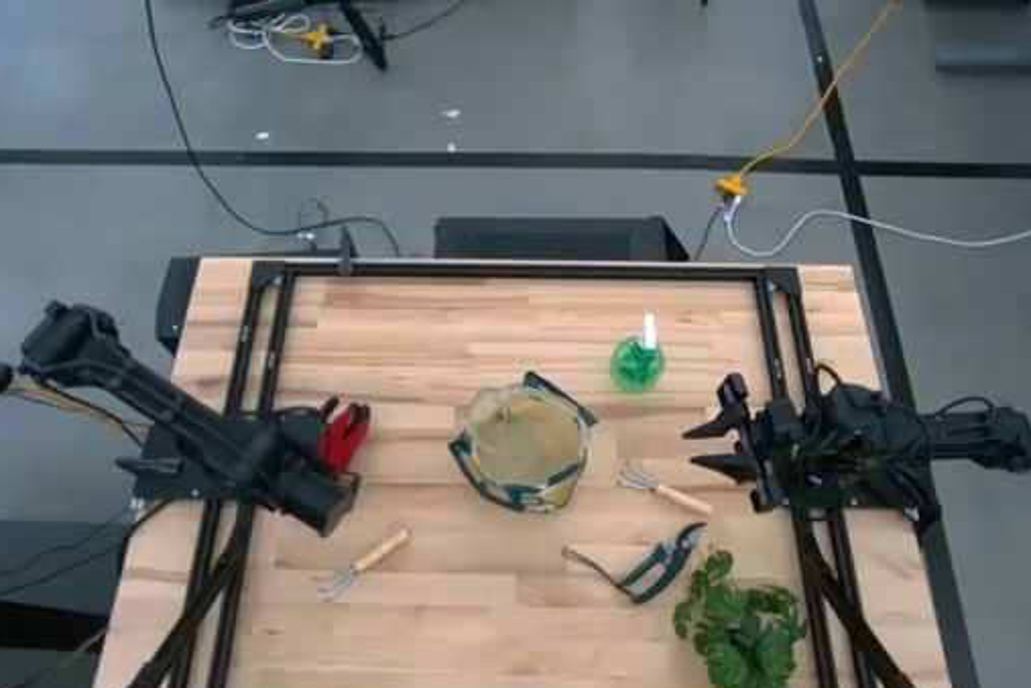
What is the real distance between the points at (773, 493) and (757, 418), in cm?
10.4
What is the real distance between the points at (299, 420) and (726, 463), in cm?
56.3
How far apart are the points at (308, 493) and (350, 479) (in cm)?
12.4
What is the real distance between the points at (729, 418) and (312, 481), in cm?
53.0
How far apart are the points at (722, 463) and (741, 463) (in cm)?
2.2
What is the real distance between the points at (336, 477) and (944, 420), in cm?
81.7
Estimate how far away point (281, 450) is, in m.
0.720
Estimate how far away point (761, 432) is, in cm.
83.8
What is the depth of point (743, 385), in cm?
86.0
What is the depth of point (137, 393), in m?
0.679
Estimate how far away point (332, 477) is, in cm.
87.1
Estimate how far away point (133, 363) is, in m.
0.682
